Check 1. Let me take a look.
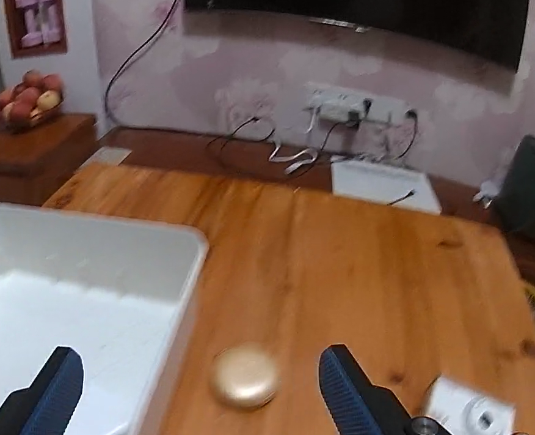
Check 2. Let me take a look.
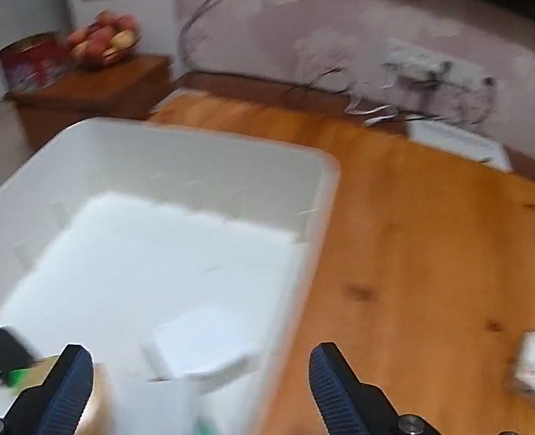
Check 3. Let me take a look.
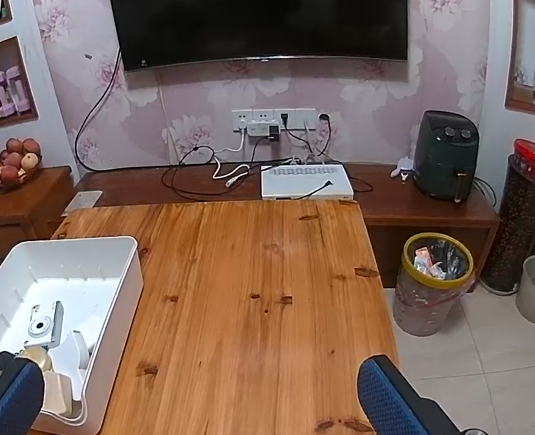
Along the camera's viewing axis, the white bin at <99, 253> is 586 mm out.
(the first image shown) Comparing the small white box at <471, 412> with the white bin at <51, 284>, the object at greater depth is the white bin.
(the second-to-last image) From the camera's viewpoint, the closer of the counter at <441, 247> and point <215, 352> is point <215, 352>.
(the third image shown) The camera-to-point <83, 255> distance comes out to 588 mm.
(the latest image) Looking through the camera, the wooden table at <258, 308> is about 563 mm away.
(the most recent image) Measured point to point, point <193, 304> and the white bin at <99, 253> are 182 mm apart.
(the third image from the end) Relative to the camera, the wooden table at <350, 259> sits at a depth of 426 mm.
